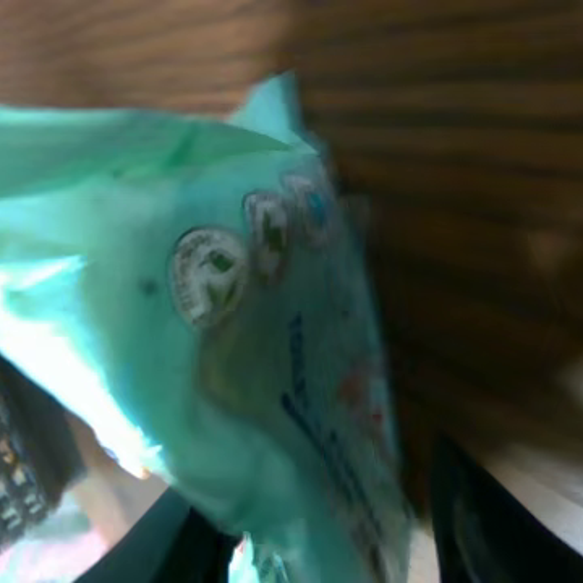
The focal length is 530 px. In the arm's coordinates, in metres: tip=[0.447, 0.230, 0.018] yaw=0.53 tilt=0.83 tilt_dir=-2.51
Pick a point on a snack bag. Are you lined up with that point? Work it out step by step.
Snack bag: at (128, 237)
Going straight down, the gripper lands at: (374, 439)
Error right in the image ≈ -0.005 m
Error up in the image ≈ 0.053 m
Image right, in the arm's axes = (cos(yaw), sin(yaw)) = (cos(0.53), sin(0.53)) = (0.863, 0.506)
Image up, in the arm's axes = (-sin(yaw), cos(yaw)) = (-0.506, 0.863)
Move = error right × image right + error up × image up = -0.005 × (0.863, 0.506) + 0.053 × (-0.506, 0.863) = (-0.031, 0.043) m
New position = tip + move = (0.447, 0.230) + (-0.031, 0.043) = (0.416, 0.273) m
Length of the move = √((-0.031)² + 0.043²) = 0.053 m
Lined up (within 0.02 m)? 0.053 ≥ 0.02, so no
